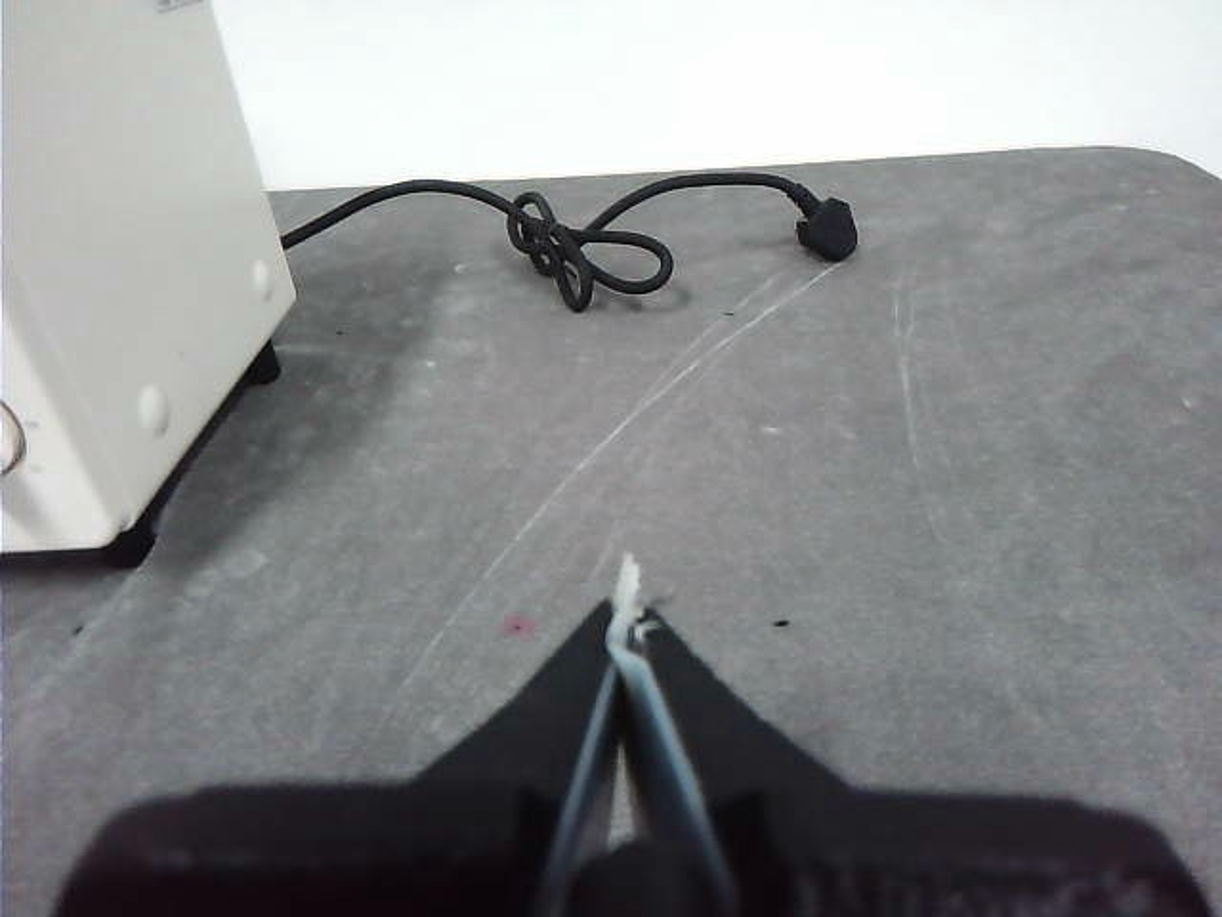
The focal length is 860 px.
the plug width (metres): 0.03
